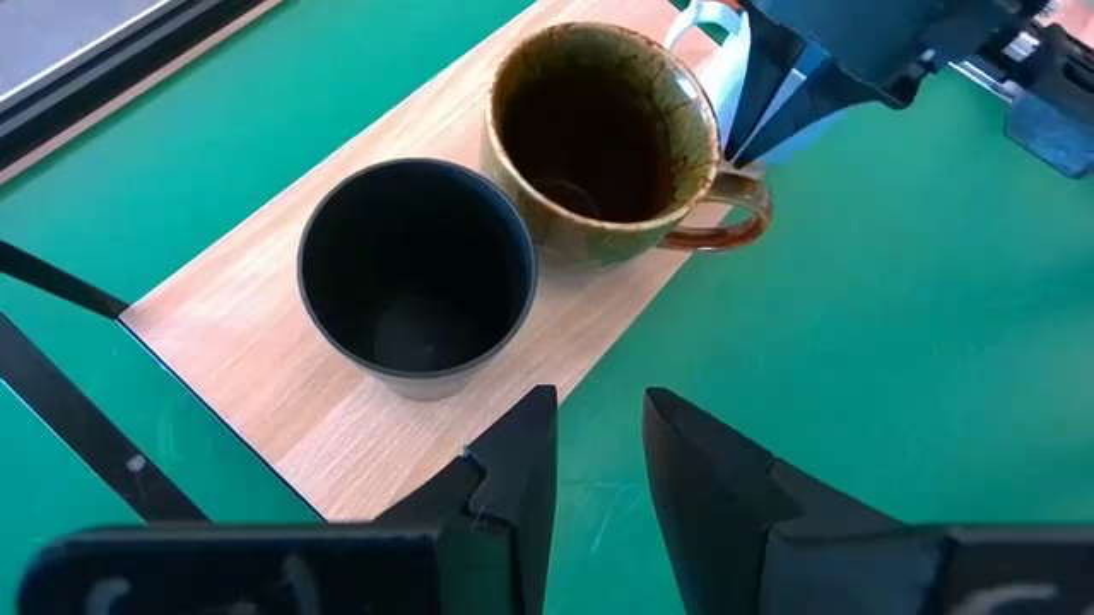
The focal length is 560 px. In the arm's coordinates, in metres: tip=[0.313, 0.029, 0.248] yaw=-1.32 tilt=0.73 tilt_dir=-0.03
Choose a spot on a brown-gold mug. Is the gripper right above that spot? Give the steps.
Brown-gold mug: at (602, 152)
Spot straight below the gripper: (469, 480)
Gap right in the picture ~ 0.055 m
Gap up in the picture ~ 0.173 m
Picture right, in the arm's axes = (cos(yaw), sin(yaw)) = (cos(-1.32), sin(-1.32)) = (0.248, -0.969)
Picture up, in the arm's axes = (-sin(yaw), cos(yaw)) = (0.969, 0.248)
Move = gap right * picture right + gap up * picture up = 0.055 * (0.248, -0.969) + 0.173 * (0.969, 0.248) = (0.181, -0.010) m
New position = tip + move = (0.313, 0.029) + (0.181, -0.010) = (0.494, 0.019) m
Length of the move = sqrt(0.181**2 + (-0.010)**2) = 0.181 m
Lined up (within 0.02 m)? 0.181 >= 0.02, so no
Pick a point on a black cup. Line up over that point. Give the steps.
Black cup: at (416, 245)
Spot straight below the gripper: (469, 480)
Gap right in the picture ~ -0.041 m
Gap up in the picture ~ 0.093 m
Picture right, in the arm's axes = (cos(yaw), sin(yaw)) = (cos(-1.32), sin(-1.32)) = (0.248, -0.969)
Picture up, in the arm's axes = (-sin(yaw), cos(yaw)) = (0.969, 0.248)
Move = gap right * picture right + gap up * picture up = -0.041 * (0.248, -0.969) + 0.093 * (0.969, 0.248) = (0.080, 0.063) m
New position = tip + move = (0.313, 0.029) + (0.080, 0.063) = (0.393, 0.092) m
Length of the move = sqrt(0.080**2 + 0.063**2) = 0.102 m
Lined up already (within 0.02 m)? 0.102 >= 0.02, so no
